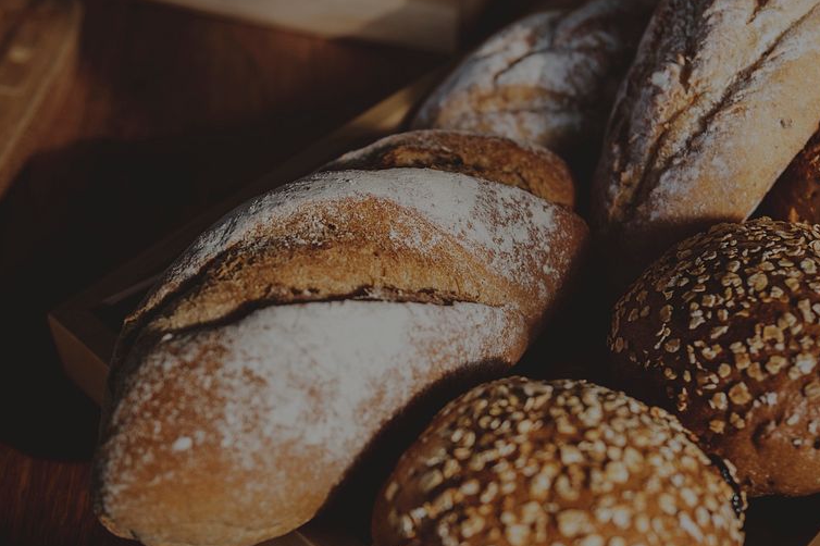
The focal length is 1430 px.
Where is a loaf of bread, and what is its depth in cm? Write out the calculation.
Pixel: (321, 335)
Edges: (99, 500), (560, 165)
Apparent size = √((560 - 99)² + (500 - 165)²) = 570 px
Real size ≈ 17.5 cm
Depth = focal length · real size / apparent size = 1430 · 17.5 / 570 = 43.9 cm
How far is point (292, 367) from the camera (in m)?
0.422
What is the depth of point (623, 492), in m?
0.404
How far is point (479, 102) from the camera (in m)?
0.571
